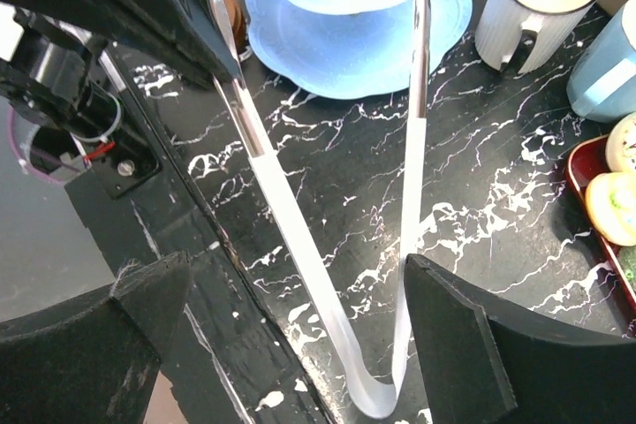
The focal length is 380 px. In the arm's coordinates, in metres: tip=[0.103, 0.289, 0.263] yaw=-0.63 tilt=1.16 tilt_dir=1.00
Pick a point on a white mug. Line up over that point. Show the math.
White mug: pixel (525, 26)
Going straight down, the gripper lands at: (338, 300)
Gap right in the image ≈ 0.183 m
Gap up in the image ≈ 0.233 m
Image right, in the arm's axes = (cos(yaw), sin(yaw)) = (cos(-0.63), sin(-0.63)) = (0.808, -0.589)
Image up, in the arm's axes = (-sin(yaw), cos(yaw)) = (0.589, 0.808)
Move = gap right × image right + gap up × image up = 0.183 × (0.808, -0.589) + 0.233 × (0.589, 0.808) = (0.285, 0.080) m
Goal = tip + move = (0.103, 0.289) + (0.285, 0.080) = (0.388, 0.369) m
Distance to move = √(0.285² + 0.080²) = 0.296 m
Lined up before the move (within 0.02 m)? 0.296 ≥ 0.02, so no
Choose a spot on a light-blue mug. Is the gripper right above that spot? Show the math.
Light-blue mug: pixel (629, 72)
Going straight down, the gripper lands at: (338, 300)
Gap right in the image ≈ 0.246 m
Gap up in the image ≈ 0.167 m
Image right, in the arm's axes = (cos(yaw), sin(yaw)) = (cos(-0.63), sin(-0.63)) = (0.808, -0.589)
Image up, in the arm's axes = (-sin(yaw), cos(yaw)) = (0.589, 0.808)
Move = gap right × image right + gap up × image up = 0.246 × (0.808, -0.589) + 0.167 × (0.589, 0.808) = (0.297, -0.010) m
Goal = tip + move = (0.103, 0.289) + (0.297, -0.010) = (0.400, 0.279) m
Distance to move = √(0.297² + (-0.010)²) = 0.297 m
Lined up (within 0.02 m)? 0.297 ≥ 0.02, so no
